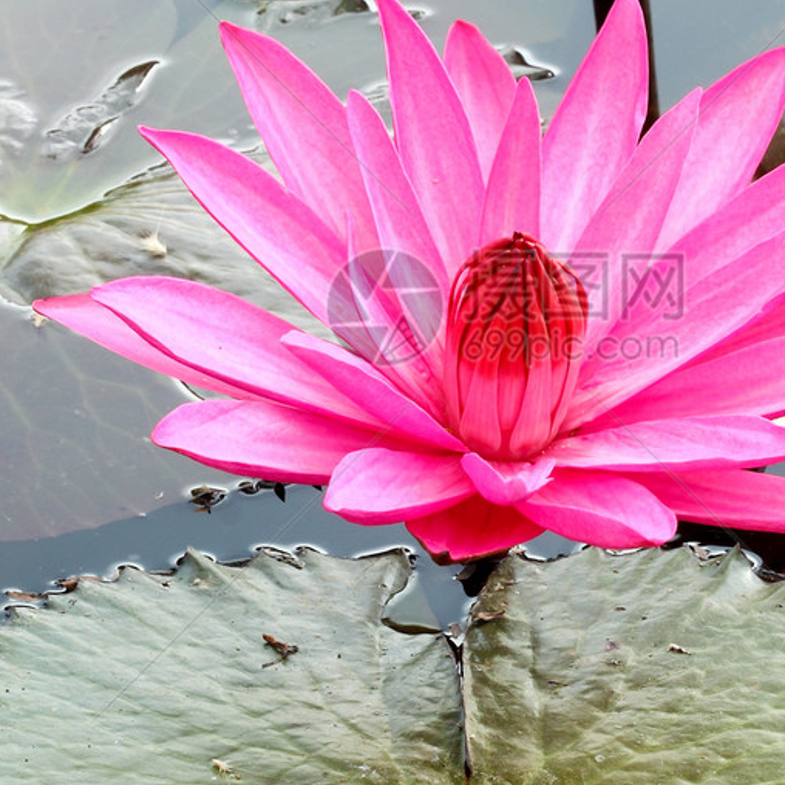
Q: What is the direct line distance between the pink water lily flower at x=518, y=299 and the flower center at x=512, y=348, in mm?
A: 9 mm
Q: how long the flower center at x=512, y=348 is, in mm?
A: Somewhere around 38 mm.
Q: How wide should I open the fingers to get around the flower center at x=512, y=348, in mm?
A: 22 mm, roughly.
